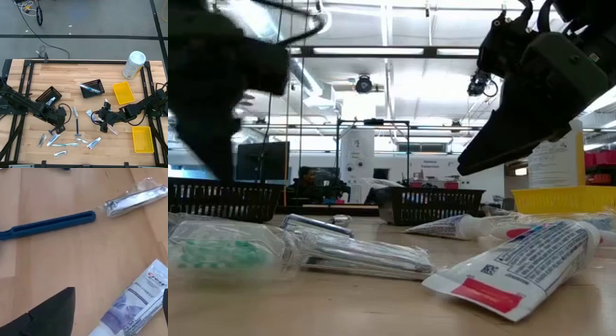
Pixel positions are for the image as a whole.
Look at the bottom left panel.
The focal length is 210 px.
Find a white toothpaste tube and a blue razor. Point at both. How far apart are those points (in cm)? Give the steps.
White toothpaste tube: pixel (134, 306), depth ≈ 15.5 cm
Blue razor: pixel (33, 226), depth ≈ 21.1 cm
Difference in the image plane ≈ 11.5 cm
Depth difference = 21.1 - 15.5 = 5.6 cm
Total distance = √(difference in the image plane² + depth difference²) = √(11.5² + 5.6²) = 12.8 cm
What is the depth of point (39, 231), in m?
0.212
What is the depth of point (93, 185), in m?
0.251
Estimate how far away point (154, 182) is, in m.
0.250
